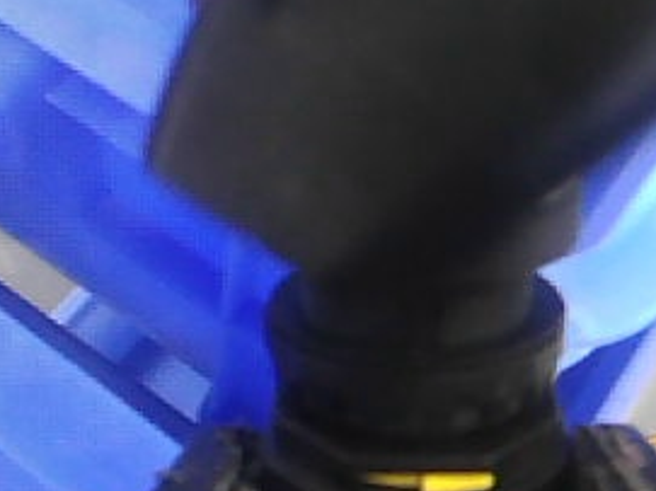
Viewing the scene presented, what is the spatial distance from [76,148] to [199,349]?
86 millimetres

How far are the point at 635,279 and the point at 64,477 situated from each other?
0.10m

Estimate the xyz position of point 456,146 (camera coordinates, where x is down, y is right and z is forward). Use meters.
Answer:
(-0.007, 0.009, 0.087)

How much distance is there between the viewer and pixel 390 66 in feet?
0.28

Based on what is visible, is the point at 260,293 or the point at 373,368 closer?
the point at 373,368

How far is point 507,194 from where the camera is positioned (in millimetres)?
89

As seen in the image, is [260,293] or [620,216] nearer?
[620,216]

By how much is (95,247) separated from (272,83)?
0.704 feet

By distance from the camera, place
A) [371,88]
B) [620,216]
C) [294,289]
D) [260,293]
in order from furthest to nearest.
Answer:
[260,293] → [620,216] → [294,289] → [371,88]

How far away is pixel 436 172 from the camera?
8.9cm

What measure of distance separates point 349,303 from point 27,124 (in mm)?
145

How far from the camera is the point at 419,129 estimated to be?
8.7 centimetres

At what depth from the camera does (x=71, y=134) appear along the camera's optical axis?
0.791 ft

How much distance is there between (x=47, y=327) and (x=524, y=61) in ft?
0.45

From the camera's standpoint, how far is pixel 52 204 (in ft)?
0.94

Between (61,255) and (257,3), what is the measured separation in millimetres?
243

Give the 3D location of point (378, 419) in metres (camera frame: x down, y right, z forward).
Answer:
(0.015, 0.004, 0.102)

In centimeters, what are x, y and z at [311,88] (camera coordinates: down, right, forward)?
(-1.2, -0.1, 8.9)

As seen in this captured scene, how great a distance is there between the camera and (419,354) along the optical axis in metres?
0.10

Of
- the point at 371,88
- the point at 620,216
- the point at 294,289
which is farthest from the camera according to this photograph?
the point at 620,216

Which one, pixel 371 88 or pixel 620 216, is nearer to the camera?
pixel 371 88

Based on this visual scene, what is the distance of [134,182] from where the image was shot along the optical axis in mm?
245

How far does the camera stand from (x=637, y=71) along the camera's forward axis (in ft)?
0.26
